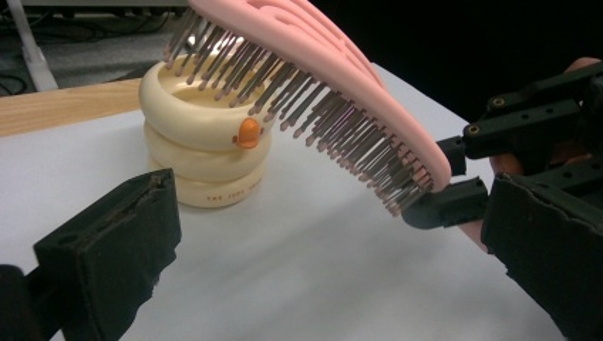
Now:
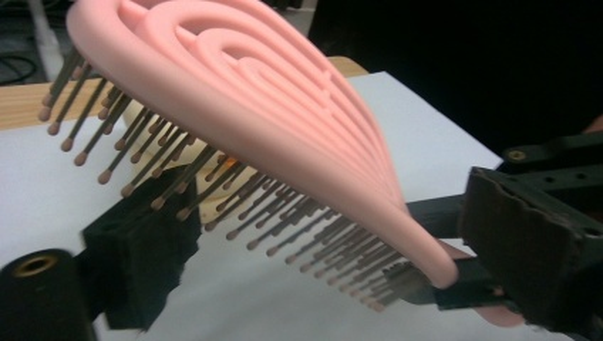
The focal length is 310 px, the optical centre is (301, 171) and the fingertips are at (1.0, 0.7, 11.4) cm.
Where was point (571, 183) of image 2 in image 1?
[542, 117]
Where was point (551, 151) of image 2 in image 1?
[525, 95]
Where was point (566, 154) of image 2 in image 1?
[537, 95]
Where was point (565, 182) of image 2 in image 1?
[538, 116]
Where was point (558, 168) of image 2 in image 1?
[531, 107]
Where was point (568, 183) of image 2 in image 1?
[540, 117]
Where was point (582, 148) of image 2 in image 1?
[549, 89]
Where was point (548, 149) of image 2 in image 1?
[523, 94]
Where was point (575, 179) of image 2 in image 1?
[545, 113]
